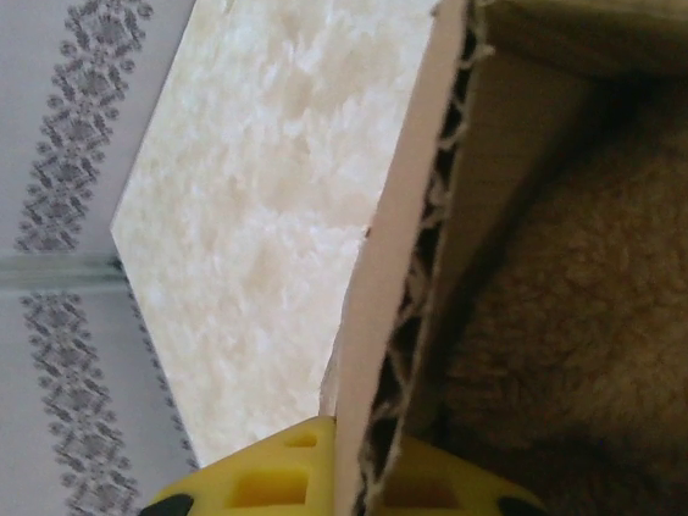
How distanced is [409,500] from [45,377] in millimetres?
611

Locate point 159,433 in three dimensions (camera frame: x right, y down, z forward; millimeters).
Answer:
(-227, 216, 580)

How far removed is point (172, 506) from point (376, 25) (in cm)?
32.3

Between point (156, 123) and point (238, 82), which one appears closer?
point (238, 82)

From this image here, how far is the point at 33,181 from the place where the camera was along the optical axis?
54.5 centimetres

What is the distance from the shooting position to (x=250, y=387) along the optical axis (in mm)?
425

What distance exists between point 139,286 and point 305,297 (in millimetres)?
309

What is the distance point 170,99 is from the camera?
523 mm

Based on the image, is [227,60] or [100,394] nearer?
[227,60]

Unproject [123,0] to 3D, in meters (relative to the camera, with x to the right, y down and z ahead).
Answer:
(-0.208, -0.243, 0.452)

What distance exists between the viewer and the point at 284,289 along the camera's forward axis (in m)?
0.390

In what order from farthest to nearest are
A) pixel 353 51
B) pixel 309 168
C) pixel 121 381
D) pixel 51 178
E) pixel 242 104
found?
pixel 121 381 → pixel 51 178 → pixel 242 104 → pixel 309 168 → pixel 353 51

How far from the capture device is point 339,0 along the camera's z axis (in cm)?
34.3

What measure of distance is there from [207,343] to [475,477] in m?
0.440

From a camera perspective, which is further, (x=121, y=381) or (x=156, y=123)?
(x=121, y=381)

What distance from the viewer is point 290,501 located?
0.235 feet

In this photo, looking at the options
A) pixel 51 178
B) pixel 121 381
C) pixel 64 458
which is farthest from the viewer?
pixel 121 381

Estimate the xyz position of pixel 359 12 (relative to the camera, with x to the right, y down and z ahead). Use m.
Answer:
(0.010, -0.168, 0.331)

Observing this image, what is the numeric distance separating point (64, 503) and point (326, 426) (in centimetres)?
53.3

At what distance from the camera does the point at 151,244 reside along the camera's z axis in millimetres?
560

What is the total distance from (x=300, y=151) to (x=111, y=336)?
0.425 m

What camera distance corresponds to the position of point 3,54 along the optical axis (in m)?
0.437

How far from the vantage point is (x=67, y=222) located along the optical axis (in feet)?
2.001
